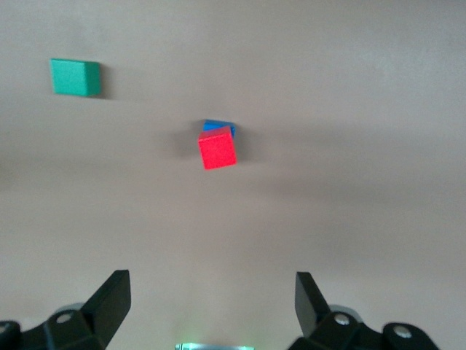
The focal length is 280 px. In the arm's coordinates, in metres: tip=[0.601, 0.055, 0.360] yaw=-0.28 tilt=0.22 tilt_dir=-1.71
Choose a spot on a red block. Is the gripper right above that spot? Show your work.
Red block: at (215, 142)
Spot straight below the gripper: (219, 157)
Gap right in the picture ≈ -0.005 m
Gap up in the picture ≈ 0.021 m
Picture right, in the arm's axes = (cos(yaw), sin(yaw)) = (cos(-0.28), sin(-0.28)) = (0.961, -0.276)
Picture up, in the arm's axes = (-sin(yaw), cos(yaw)) = (0.276, 0.961)
Move = gap right × picture right + gap up × picture up = -0.005 × (0.961, -0.276) + 0.021 × (0.276, 0.961) = (0.001, 0.022) m
Target = tip + move = (0.601, 0.055) + (0.001, 0.022) = (0.602, 0.077) m
Distance to move = √(0.001² + 0.022²) = 0.022 m
Lined up (within 0.02 m)? 0.022 ≥ 0.02, so no
